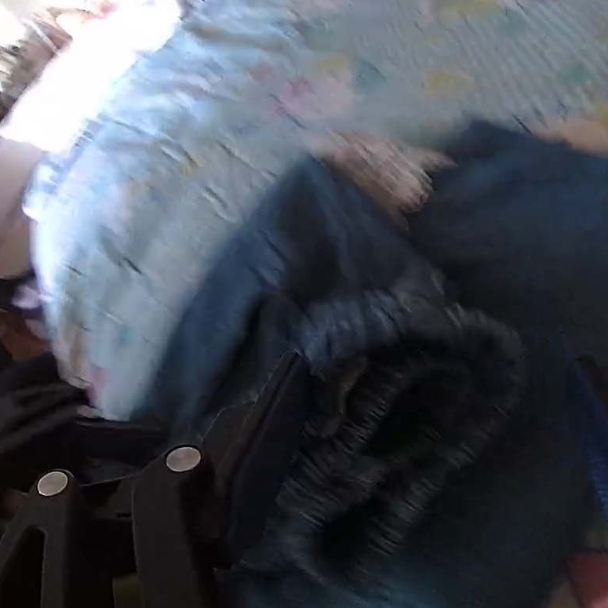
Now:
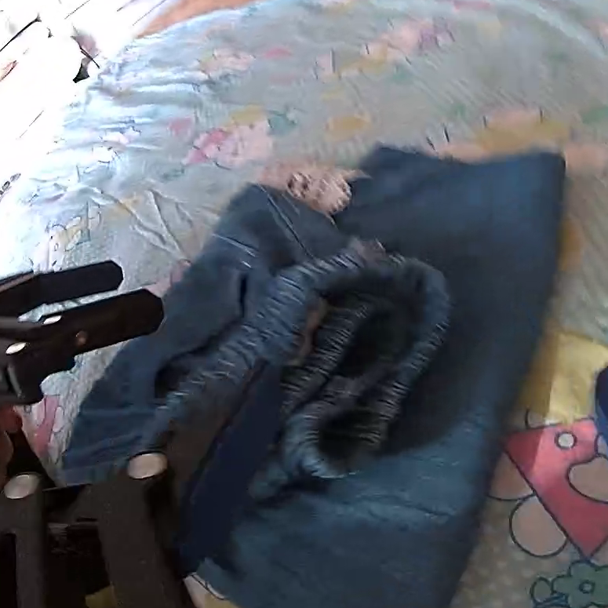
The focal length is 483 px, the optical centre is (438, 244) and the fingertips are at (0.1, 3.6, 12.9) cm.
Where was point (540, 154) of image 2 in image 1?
out of view
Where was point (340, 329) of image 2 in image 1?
[377, 397]
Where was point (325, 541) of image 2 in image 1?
out of view
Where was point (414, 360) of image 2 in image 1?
[456, 452]
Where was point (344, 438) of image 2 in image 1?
[355, 538]
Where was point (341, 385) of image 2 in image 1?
[364, 469]
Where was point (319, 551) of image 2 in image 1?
out of view
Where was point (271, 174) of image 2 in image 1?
[336, 148]
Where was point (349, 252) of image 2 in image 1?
[393, 297]
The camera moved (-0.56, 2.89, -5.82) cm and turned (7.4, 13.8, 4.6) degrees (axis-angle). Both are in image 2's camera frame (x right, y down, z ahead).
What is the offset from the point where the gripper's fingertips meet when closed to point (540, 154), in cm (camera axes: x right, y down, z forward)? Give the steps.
Same point in image 1: out of view, so can't triangulate
Depth ≈ 23.3 cm
Right of the camera = (x - centre x) × depth / focal length = (540 - 438) × 23.3 / 483 = 4.9 cm
Down from the camera = (y - centre y) × depth / focal length = (154 - 244) × 23.3 / 483 = -4.3 cm
Offset = (right, down, depth) - fingertips = (4.9, -4.3, 23.3) - (0.1, 3.6, 12.9) = (4.8, -7.9, 10.4) cm
Would the fingertips close on that exact spot? no
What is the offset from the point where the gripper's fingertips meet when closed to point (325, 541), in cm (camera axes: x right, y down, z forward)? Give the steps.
Same point in image 1: out of view, so can't triangulate
Depth ≈ 14.7 cm
Right of the camera ≈ -4.1 cm
Down from the camera ≈ 10.8 cm
Offset = (right, down, depth) - fingertips = (-4.1, 10.8, 14.7) - (0.1, 3.6, 12.9) = (-4.2, 7.2, 1.8) cm
Would the fingertips close on that exact spot? no
